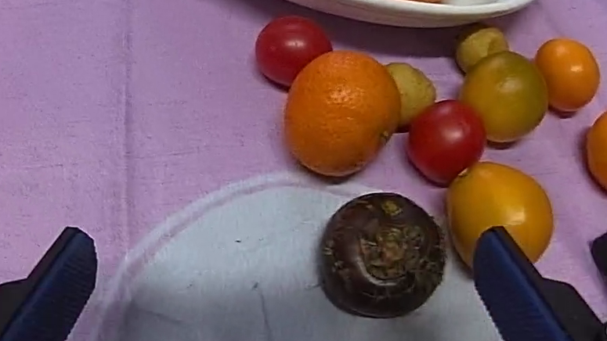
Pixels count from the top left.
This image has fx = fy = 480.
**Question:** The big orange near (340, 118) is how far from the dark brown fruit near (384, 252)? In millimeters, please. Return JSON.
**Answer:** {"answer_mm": 44}

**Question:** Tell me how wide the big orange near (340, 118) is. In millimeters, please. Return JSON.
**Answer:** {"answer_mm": 36}

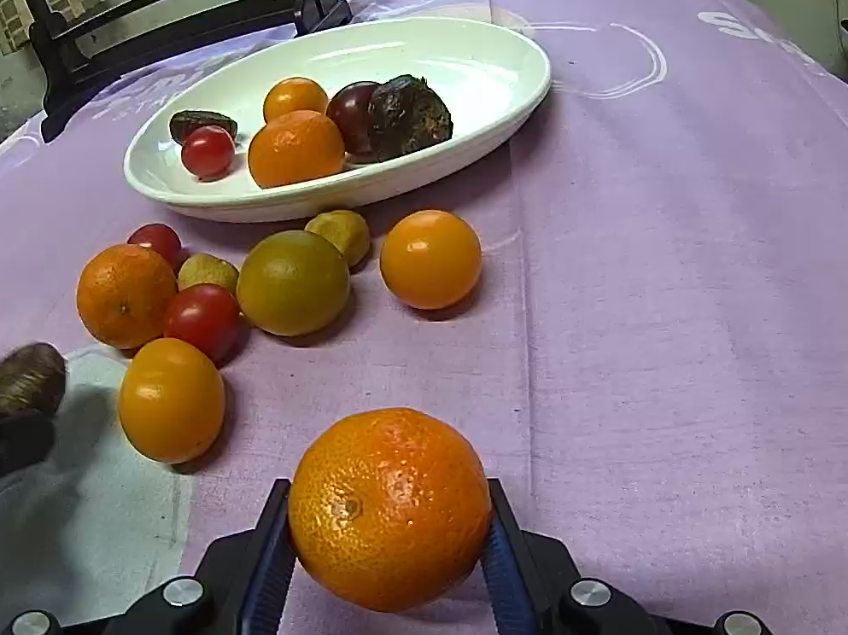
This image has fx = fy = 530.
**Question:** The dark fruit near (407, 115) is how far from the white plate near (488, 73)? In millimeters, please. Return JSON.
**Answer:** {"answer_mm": 118}

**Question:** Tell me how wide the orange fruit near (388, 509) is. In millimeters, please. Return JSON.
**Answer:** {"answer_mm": 41}

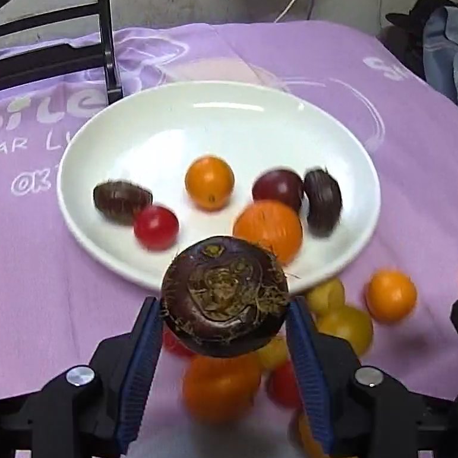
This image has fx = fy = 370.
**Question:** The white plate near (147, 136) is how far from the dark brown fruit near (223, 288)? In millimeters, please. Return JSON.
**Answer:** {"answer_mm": 259}

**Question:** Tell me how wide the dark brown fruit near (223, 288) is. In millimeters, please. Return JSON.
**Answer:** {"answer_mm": 39}

